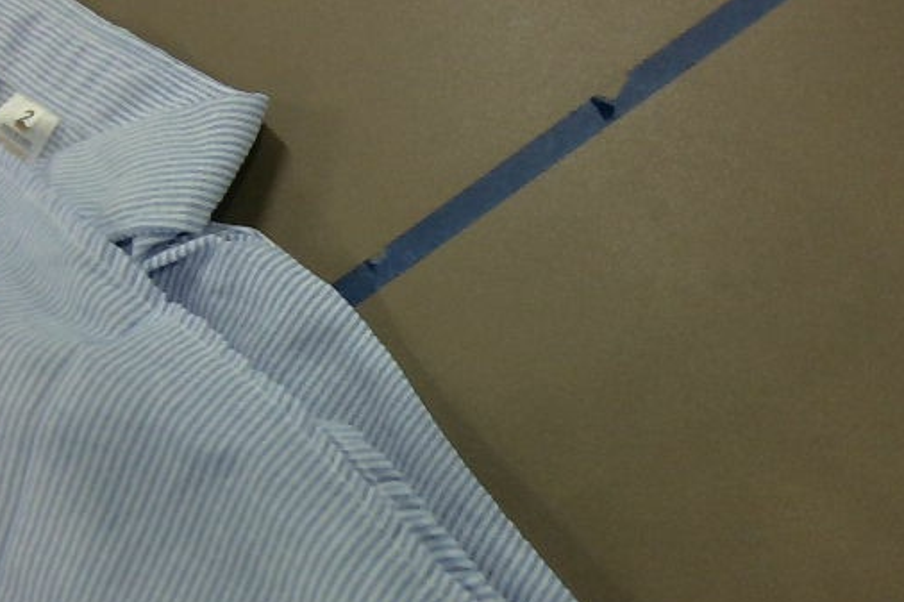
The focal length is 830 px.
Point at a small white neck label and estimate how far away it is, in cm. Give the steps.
Pixel: (20, 122)
Edge pixels: (6, 146), (34, 103)
Size in pixels = √((34 - 6)² + (146 - 103)²) = 51 px
Physical size ≈ 1.7 cm
Distance from the camera = focal length × physical size / size in pixels = 830 × 1.7 / 51 = 27.7 cm
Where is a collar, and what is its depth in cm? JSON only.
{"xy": [152, 140], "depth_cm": 24.5}
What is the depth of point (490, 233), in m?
0.214
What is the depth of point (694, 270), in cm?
19.5
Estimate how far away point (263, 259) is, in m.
0.212
